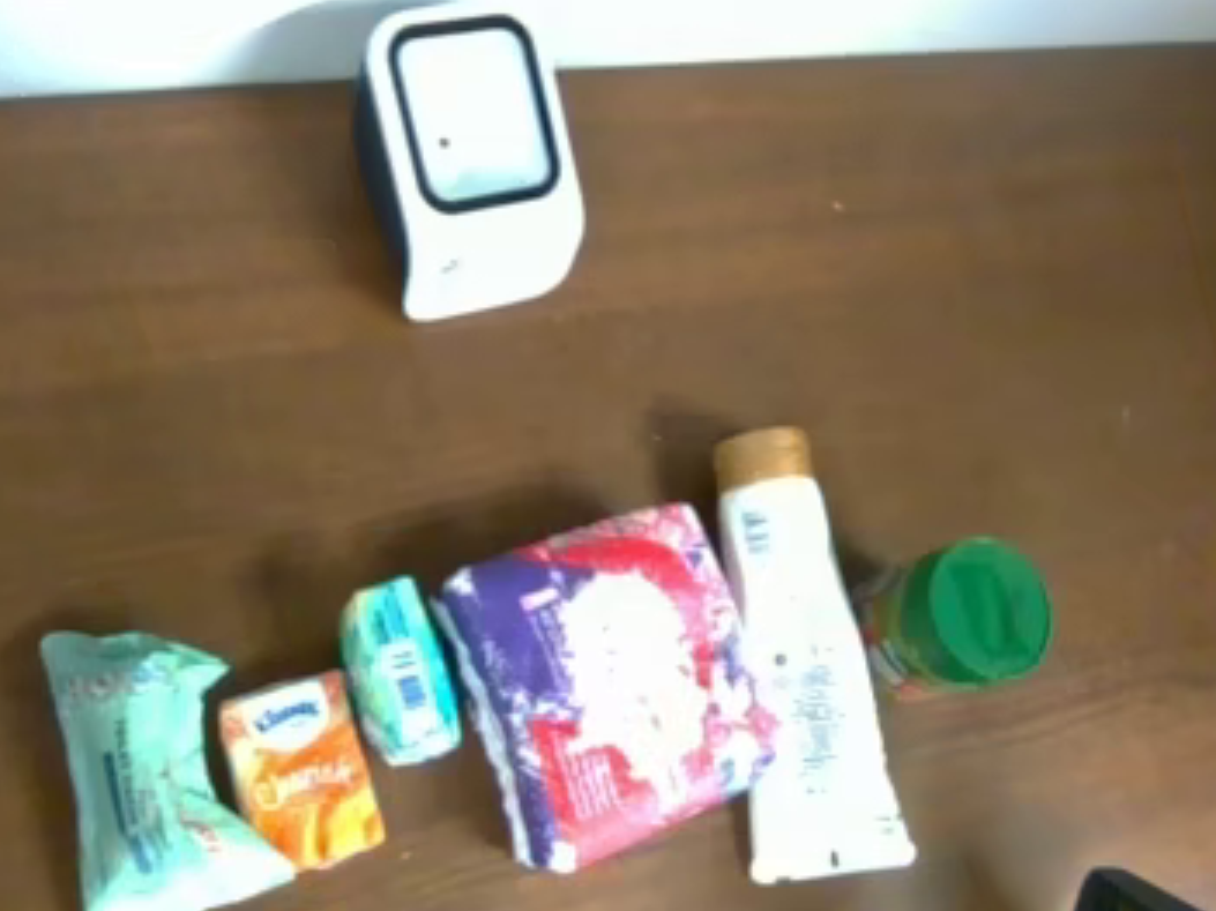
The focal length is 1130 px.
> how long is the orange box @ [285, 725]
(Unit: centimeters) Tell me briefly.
Maybe 7.6 centimetres.
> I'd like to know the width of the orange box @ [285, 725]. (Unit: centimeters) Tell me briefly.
The orange box @ [285, 725]: about 5.2 centimetres.
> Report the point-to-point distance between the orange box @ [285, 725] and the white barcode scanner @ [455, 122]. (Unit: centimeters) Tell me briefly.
Roughly 27.9 centimetres in a straight line.
